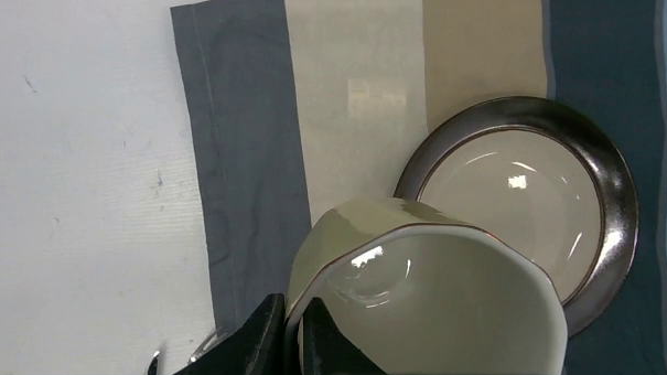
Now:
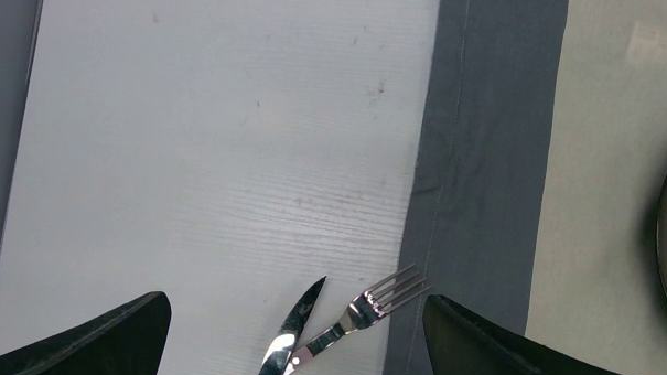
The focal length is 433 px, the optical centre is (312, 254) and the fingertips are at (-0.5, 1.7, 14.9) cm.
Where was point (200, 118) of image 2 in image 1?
[8, 245]
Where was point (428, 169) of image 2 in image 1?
[216, 242]
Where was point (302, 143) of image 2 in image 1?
[107, 244]
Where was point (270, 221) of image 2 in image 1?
[102, 316]
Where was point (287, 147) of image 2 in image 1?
[95, 251]
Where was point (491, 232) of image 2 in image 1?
[280, 278]
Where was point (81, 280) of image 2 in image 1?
out of view
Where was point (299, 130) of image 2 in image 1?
[100, 234]
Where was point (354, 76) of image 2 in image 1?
[133, 175]
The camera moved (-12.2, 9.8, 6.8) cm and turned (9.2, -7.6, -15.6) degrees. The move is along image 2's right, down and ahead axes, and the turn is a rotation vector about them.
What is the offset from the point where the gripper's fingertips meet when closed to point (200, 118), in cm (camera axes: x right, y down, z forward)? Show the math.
Same point in image 1: (8, 245)
Lens distortion: small
With the camera's turn undone = (8, 245) rotated by (-9.2, 7.6, 15.6) degrees = (91, 244)
Disparity in y = 244 - 118 = 126 px
Pixels from centre = 244 - 254 = -10 px
Depth = (focal length * move down - pixels from centre * move ahead) / disparity = (433 * 9.8 - (-10) * 6.8) / 126 = (4243.4 - (-68)) / 126 = 4311.4 / 126 = 34.2 cm
Right of the camera = (x - centre x) * depth / focal length = (200 - 312) * 34.2 / 433 = -8.8 cm
Down from the camera = (y - centre y) * depth / focal length = (118 - 254) * 34.2 / 433 = -10.7 cm
From the fingertips = (right, down, depth) - fingertips = (-8.8, -10.7, 34.2) - (-0.5, 1.7, 14.9) = (-8.3, -12.4, 19.3) cm
Would the fingertips close on that exact spot? no
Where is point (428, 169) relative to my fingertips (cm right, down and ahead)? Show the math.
Same point in image 1: (216, 242)
Lens distortion: small
With the camera's turn undone = (216, 242) rotated by (-9.2, 7.6, 15.6) degrees = (271, 293)
Disparity in x = 271 - 428 = -157 px
Pixels from centre = 271 - 312 = -41 px
Depth = (focal length * move right - pixels from centre * move ahead) / disparity = (433 * (-12.2) - (-41) * 6.8) / (-157) = (-5282.6 - (-278.8)) / (-157) = -5003.8 / (-157) = 31.9 cm
Right of the camera = (x - centre x) * depth / focal length = (428 - 312) * 31.9 / 433 = 8.5 cm
Down from the camera = (y - centre y) * depth / focal length = (169 - 254) * 31.9 / 433 = -6.3 cm
From the fingertips = (right, down, depth) - fingertips = (8.5, -6.3, 31.9) - (-0.5, 1.7, 14.9) = (9.0, -8.0, 17.0) cm
Would the fingertips close on that exact spot? no
